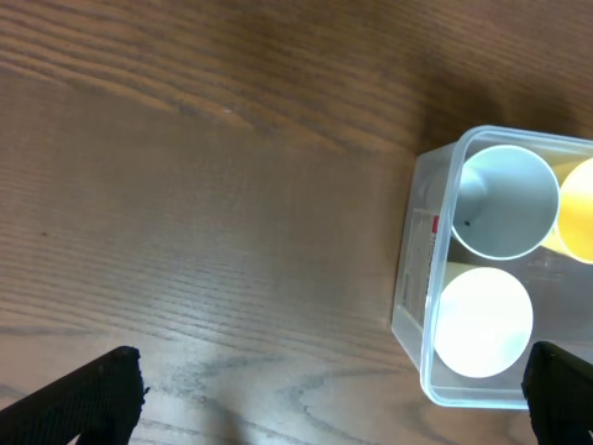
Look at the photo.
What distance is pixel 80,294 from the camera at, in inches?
12.8

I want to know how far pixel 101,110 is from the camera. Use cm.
31.2

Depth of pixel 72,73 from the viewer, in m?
0.308

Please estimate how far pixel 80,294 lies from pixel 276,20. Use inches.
10.4

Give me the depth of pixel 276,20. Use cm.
31.8

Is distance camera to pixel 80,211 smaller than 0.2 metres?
No.

